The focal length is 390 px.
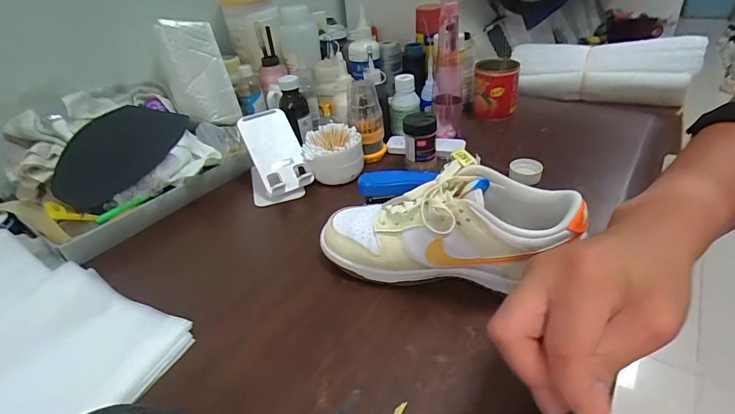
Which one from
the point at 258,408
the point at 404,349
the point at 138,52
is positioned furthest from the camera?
the point at 138,52

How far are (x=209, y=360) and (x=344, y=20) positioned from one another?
2.617ft

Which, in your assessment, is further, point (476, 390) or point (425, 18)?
point (425, 18)

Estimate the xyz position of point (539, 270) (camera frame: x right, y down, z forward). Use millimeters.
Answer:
(99, 36, 225)

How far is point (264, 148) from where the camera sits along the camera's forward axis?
54.7cm

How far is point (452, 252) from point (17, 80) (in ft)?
2.496

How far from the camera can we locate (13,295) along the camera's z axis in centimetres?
37.7

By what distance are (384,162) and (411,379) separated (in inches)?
14.37

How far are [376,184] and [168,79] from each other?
0.404 meters

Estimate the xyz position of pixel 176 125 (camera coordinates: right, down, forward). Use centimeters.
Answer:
(-29.1, -12.4, 59.9)

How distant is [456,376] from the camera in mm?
306

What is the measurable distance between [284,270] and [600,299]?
1.001 feet

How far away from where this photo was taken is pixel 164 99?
0.618 meters

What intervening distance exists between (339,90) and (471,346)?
1.356ft

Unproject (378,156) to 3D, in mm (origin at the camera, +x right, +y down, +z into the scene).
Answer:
(17, -76, 598)

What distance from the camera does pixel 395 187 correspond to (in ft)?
1.468

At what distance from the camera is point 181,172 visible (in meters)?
0.524

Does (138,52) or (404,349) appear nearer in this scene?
(404,349)

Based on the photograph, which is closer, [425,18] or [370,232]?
[370,232]

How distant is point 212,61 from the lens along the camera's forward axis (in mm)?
607

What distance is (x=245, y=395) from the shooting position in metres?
0.301

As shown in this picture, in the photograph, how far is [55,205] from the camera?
47.4cm

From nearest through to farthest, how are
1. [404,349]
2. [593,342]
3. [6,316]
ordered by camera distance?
[593,342] < [404,349] < [6,316]
